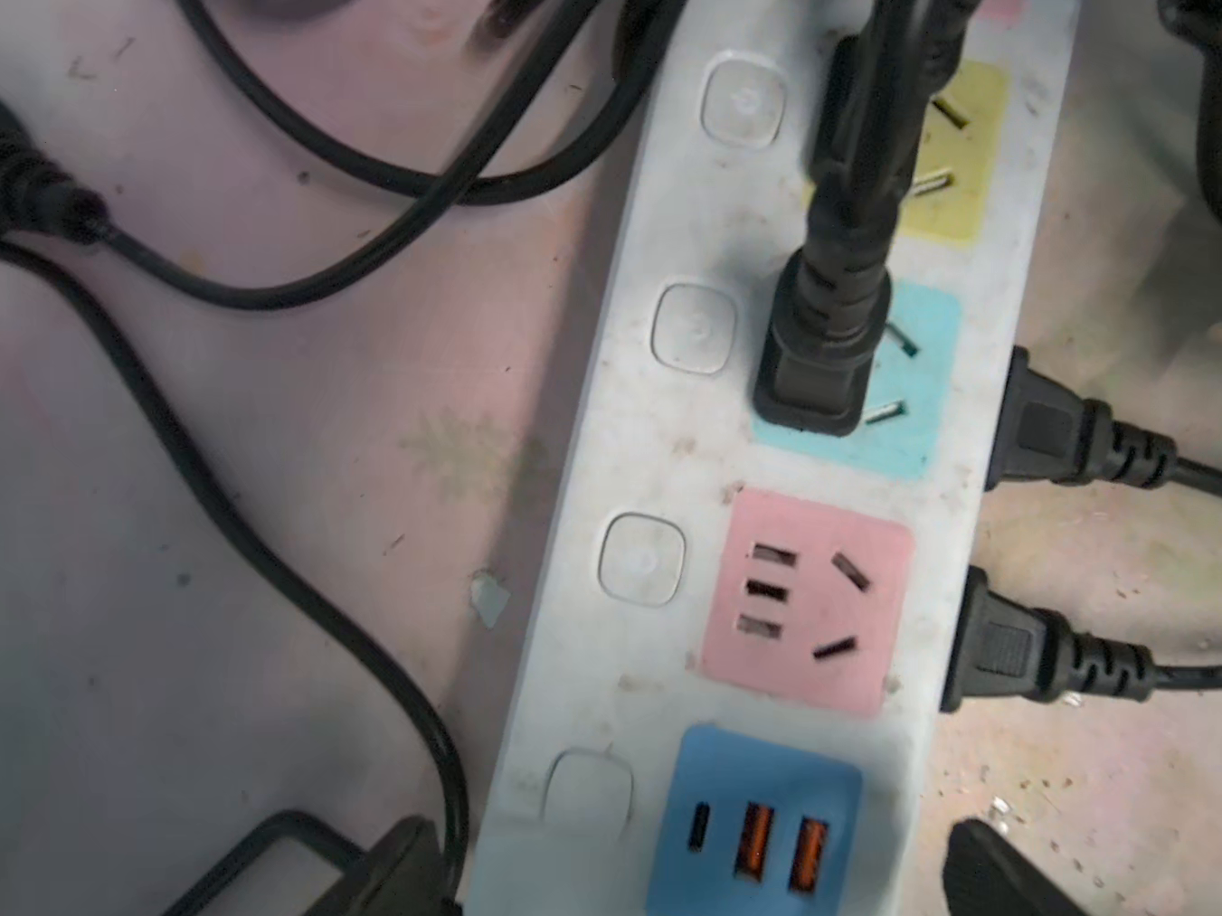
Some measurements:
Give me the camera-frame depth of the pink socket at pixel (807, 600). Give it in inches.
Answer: 4.2
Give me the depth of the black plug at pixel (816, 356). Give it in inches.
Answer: 3.6
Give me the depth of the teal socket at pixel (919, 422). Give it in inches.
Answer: 4.3
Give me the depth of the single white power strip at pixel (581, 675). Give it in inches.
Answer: 4.3
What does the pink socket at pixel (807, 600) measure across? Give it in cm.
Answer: 3.3
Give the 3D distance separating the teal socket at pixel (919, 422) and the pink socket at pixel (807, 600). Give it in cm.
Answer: 3.6
